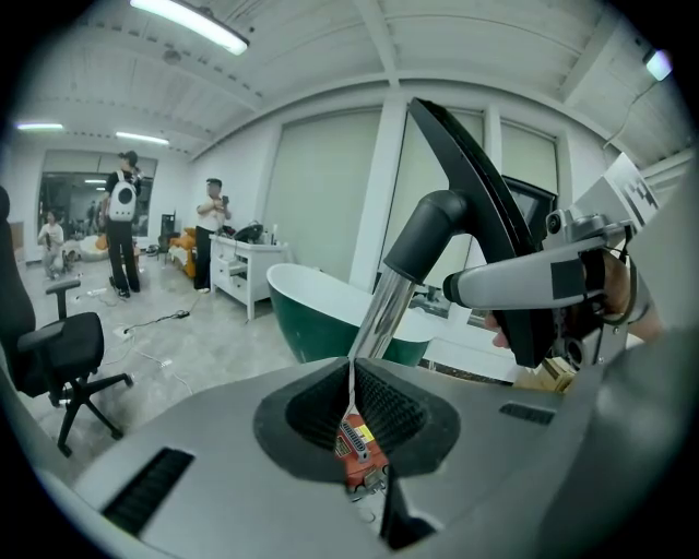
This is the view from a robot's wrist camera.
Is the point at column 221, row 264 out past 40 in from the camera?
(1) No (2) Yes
(2) Yes
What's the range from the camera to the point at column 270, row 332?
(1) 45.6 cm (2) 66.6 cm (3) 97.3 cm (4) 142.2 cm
(4) 142.2 cm
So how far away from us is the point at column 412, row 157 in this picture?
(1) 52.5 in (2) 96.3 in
(1) 52.5 in
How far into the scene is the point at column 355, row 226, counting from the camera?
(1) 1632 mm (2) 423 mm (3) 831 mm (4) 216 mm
(1) 1632 mm
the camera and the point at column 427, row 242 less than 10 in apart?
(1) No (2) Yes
(2) Yes
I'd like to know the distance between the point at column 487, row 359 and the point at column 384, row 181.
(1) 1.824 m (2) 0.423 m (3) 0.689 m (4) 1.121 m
(1) 1.824 m
